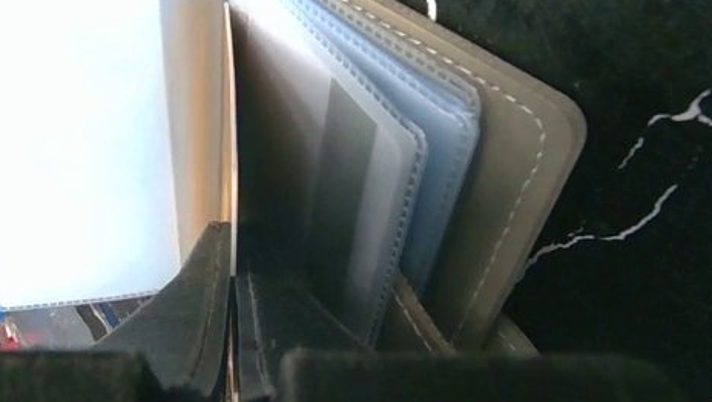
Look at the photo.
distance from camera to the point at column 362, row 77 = 10.7 centimetres
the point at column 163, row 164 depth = 14.6 centimetres
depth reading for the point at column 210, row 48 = 13.3 centimetres
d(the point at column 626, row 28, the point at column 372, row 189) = 4.7 centimetres
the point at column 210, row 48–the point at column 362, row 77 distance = 4.2 centimetres
